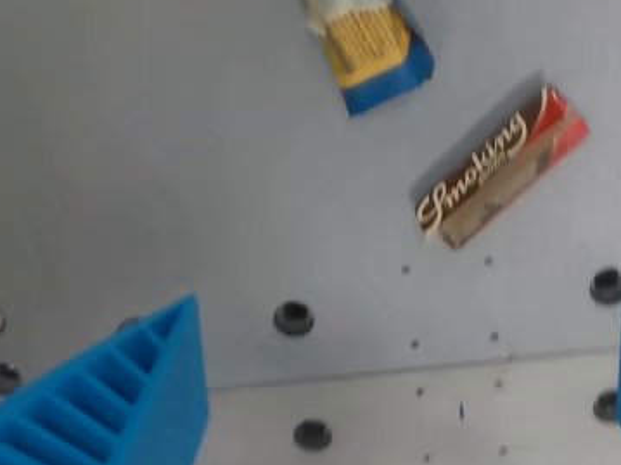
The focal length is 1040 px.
<question>need distance the spot at pixel (87,234) to the spot at pixel (357,249)
Measure in centimetres.</question>
<answer>11.5 cm</answer>
<question>need distance the spot at pixel (142,282) to the spot at pixel (25,76)
Measure in centimetres.</question>
<answer>9.7 cm</answer>
<question>need distance the spot at pixel (123,30) to the spot at pixel (594,343)
Measure in centimetres.</question>
<answer>24.0 cm</answer>
<question>The spot at pixel (357,249) — depth (centimetres)?</question>
<answer>45.3 cm</answer>
